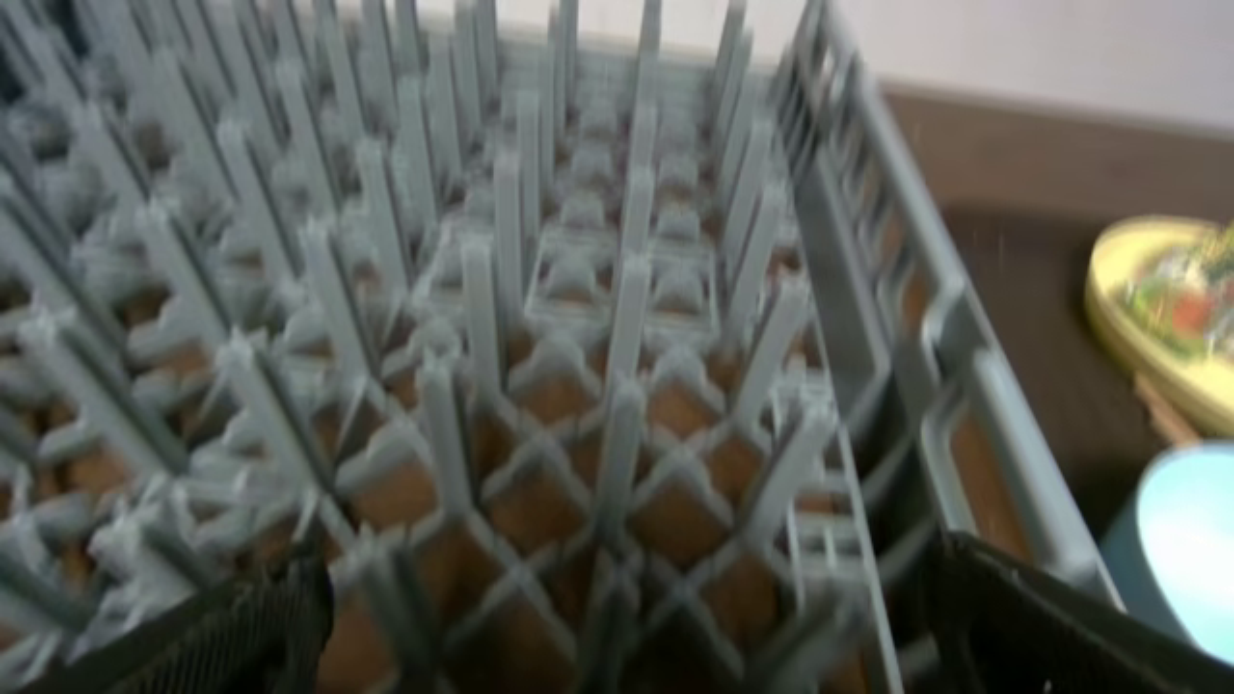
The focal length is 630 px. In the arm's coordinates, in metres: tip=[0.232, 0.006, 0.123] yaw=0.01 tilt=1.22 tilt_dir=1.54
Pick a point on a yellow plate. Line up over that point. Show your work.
Yellow plate: pixel (1192, 382)
Where the gripper would land: below the image
Gap right in the image ≈ 0.302 m
Gap up in the image ≈ 0.163 m
Image right, in the arm's axes = (cos(yaw), sin(yaw)) = (cos(0.01), sin(0.01)) = (1.000, 0.010)
Image up, in the arm's axes = (-sin(yaw), cos(yaw)) = (-0.010, 1.000)
Move = gap right × image right + gap up × image up = 0.302 × (1.000, 0.010) + 0.163 × (-0.010, 1.000) = (0.300, 0.166) m
New position = tip + move = (0.232, 0.006) + (0.300, 0.166) = (0.532, 0.172) m
Length of the move = √(0.300² + 0.166²) = 0.343 m
Lined up already (within 0.02 m)? 0.343 ≥ 0.02, so no
